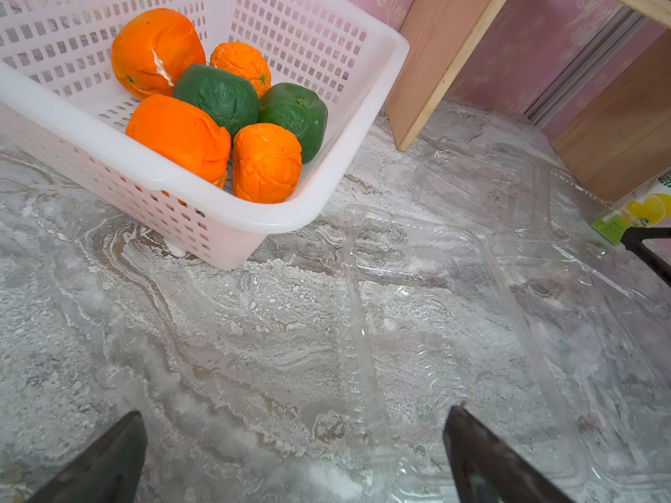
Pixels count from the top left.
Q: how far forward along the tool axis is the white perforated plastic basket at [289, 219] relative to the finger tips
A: 69 millimetres
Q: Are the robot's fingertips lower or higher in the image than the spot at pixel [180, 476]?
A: higher
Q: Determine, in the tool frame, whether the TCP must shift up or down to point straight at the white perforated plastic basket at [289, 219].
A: up
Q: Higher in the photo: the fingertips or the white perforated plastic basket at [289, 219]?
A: the white perforated plastic basket at [289, 219]
